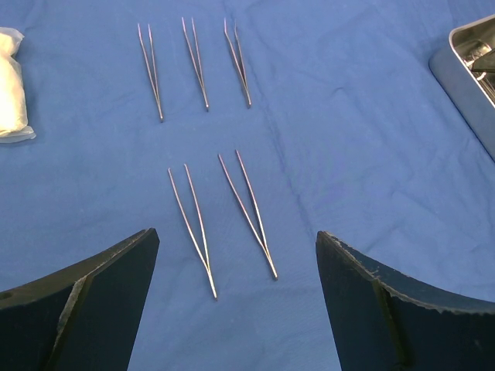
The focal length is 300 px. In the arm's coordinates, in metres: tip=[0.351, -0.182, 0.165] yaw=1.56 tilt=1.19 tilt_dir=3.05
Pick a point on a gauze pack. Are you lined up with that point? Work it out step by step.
Gauze pack: at (11, 86)
Going straight down, the gripper lands at: (209, 264)
Error right in the picture ≈ -0.187 m
Error up in the picture ≈ 0.149 m
Picture right, in the arm's axes = (cos(yaw), sin(yaw)) = (cos(1.56), sin(1.56)) = (0.011, 1.000)
Picture up, in the arm's axes = (-sin(yaw), cos(yaw)) = (-1.000, 0.011)
Move = error right × picture right + error up × picture up = -0.187 × (0.011, 1.000) + 0.149 × (-1.000, 0.011) = (-0.151, -0.185) m
Target = tip + move = (0.351, -0.182) + (-0.151, -0.185) = (0.200, -0.367) m
Length of the move = √((-0.151)² + (-0.185)²) = 0.239 m
Lined up (within 0.02 m)? 0.239 ≥ 0.02, so no
